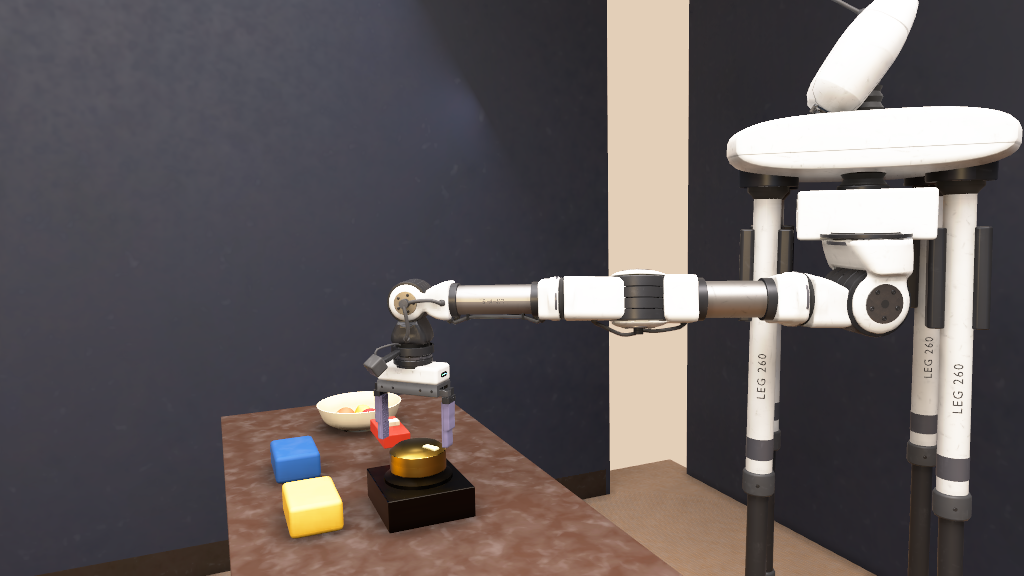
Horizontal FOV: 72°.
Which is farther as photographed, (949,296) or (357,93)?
(357,93)

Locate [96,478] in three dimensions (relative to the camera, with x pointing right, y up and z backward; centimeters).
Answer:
(-137.9, -63.2, -234.6)

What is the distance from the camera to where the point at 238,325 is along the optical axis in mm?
2477

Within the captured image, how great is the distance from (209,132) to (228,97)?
0.445 feet

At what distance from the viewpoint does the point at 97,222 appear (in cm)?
228.0

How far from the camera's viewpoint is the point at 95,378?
231.8 cm

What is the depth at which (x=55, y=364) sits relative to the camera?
7.447 ft

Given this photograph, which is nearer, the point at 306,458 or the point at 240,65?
the point at 306,458

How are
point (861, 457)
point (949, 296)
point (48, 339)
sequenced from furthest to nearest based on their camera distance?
point (861, 457) > point (48, 339) > point (949, 296)

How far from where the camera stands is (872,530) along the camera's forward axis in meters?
2.419

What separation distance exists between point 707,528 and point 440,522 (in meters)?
1.998

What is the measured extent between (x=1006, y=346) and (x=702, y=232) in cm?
136.0

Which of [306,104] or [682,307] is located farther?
[306,104]

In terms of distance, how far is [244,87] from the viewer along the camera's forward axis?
7.923 ft

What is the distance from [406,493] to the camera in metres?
1.100

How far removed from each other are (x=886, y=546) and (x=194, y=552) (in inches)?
93.58

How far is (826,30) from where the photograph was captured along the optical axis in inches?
97.12

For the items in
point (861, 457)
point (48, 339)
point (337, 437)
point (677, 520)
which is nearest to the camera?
point (337, 437)

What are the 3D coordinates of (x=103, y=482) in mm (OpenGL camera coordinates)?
(-1361, -648, -2355)

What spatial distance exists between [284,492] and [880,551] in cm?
212.7

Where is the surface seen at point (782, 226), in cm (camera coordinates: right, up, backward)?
(57.9, 13.2, -151.2)

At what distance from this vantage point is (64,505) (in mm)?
2316

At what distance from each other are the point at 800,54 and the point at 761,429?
179.2 centimetres
